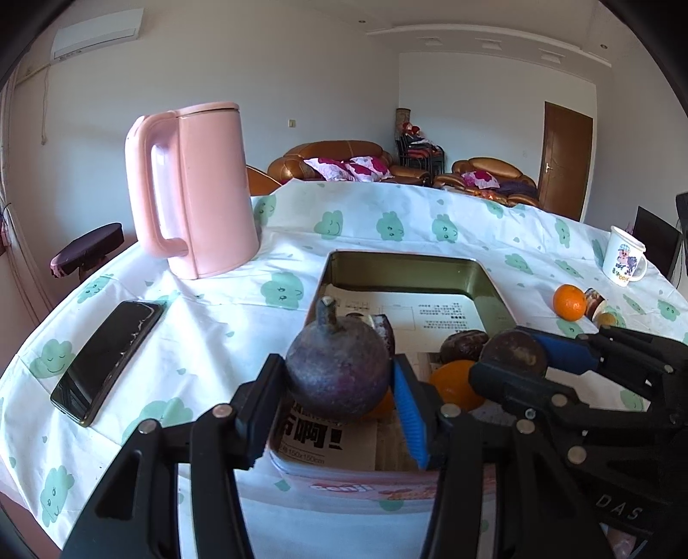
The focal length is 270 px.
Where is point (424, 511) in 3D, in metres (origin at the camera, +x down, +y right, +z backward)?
(0.114, 0.046, -0.097)

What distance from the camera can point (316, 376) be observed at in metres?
0.097

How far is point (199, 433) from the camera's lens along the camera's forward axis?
63 millimetres

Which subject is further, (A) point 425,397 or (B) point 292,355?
(B) point 292,355

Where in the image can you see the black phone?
(108,359)

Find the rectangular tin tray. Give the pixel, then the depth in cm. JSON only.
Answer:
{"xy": [488, 284], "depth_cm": 20.5}

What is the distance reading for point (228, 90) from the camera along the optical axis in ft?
5.739

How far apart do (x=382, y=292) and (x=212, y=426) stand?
0.219 meters

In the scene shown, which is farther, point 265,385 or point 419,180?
point 419,180

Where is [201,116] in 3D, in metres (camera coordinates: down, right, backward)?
(-0.196, -0.148, -0.212)

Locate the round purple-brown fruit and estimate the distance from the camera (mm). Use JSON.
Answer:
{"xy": [338, 370], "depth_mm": 97}

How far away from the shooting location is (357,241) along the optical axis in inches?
14.72

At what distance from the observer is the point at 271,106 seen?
2.167 m

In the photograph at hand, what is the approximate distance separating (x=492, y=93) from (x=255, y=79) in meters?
3.537

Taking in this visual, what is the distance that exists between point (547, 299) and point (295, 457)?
12.85 inches

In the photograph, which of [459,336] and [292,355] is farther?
[459,336]

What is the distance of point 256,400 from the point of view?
8.3cm

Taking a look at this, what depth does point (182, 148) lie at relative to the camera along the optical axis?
21.9 centimetres

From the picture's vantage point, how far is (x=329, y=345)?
0.334 ft

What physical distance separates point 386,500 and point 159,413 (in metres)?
0.156
